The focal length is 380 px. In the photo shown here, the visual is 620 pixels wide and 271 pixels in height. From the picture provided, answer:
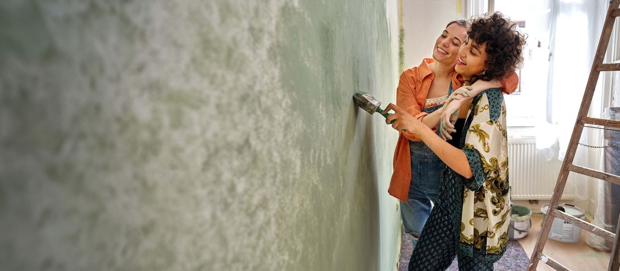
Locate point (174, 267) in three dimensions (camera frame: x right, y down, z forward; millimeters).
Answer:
(-123, 120, 346)

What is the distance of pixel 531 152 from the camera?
3.60 meters

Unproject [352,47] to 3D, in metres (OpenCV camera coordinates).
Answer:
(0.12, -0.26, 1.11)

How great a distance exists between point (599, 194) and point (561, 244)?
19.7 inches

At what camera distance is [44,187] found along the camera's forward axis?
0.75ft

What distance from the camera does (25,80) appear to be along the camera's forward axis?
0.21 meters

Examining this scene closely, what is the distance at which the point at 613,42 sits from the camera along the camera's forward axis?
322 cm

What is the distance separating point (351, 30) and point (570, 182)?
11.3ft

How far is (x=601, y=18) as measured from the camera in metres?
3.28

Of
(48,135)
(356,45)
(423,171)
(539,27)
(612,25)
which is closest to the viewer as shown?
(48,135)

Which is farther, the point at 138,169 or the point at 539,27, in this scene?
the point at 539,27

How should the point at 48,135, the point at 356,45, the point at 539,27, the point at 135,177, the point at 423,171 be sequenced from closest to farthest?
the point at 48,135 → the point at 135,177 → the point at 356,45 → the point at 423,171 → the point at 539,27

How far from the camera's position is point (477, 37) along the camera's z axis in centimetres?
130

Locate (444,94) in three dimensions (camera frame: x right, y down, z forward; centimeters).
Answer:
(56, -17, 158)

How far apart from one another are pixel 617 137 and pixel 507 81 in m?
2.24

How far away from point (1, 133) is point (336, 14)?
0.79 m

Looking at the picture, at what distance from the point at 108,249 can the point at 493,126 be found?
1.22 metres

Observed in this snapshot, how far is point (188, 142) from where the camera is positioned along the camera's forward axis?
14.2 inches

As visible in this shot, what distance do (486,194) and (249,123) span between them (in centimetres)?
113

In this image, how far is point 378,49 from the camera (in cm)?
171

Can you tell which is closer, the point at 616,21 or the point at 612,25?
the point at 612,25

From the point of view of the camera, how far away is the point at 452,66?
1584 mm

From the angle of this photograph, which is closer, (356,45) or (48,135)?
(48,135)
